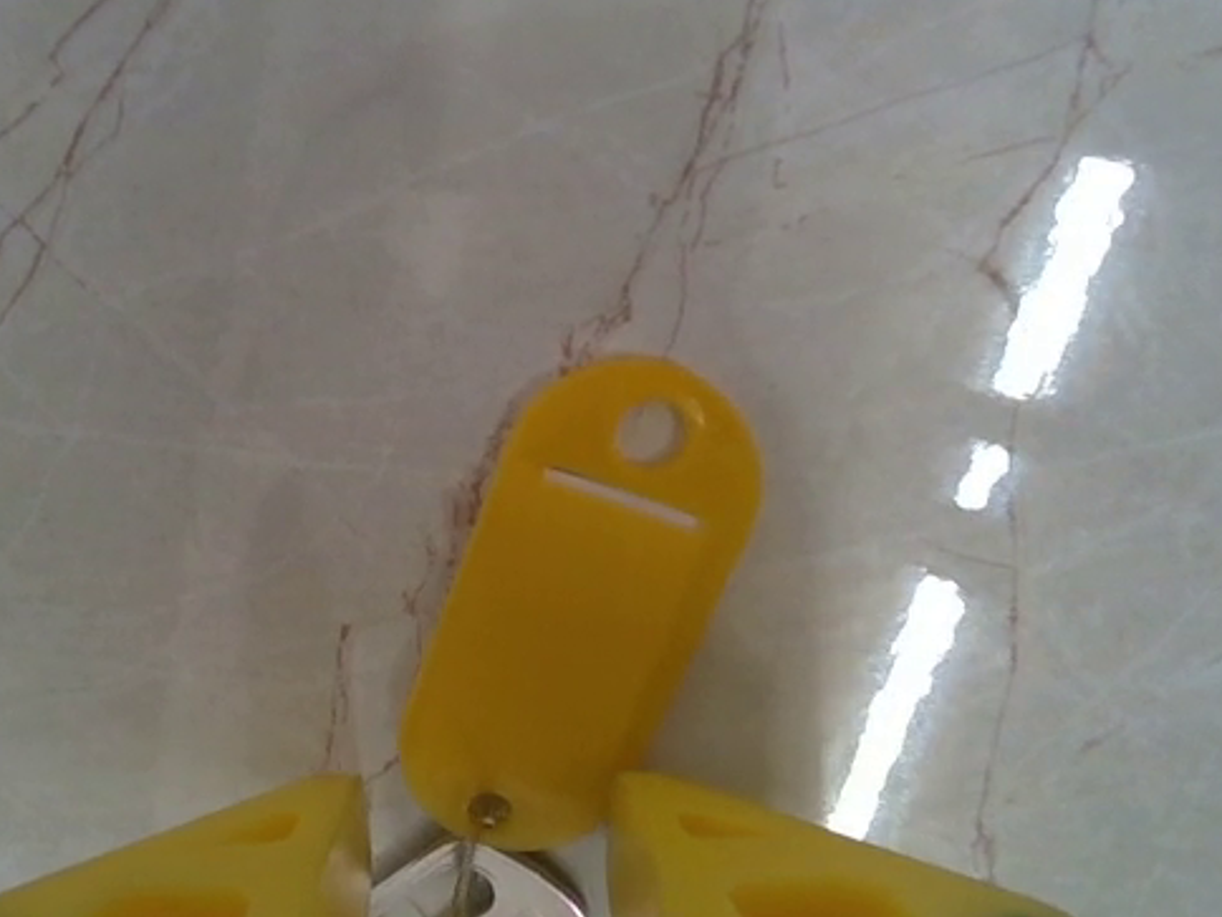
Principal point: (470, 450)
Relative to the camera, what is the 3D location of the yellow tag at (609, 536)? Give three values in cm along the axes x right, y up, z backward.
1.2, -0.7, -8.5
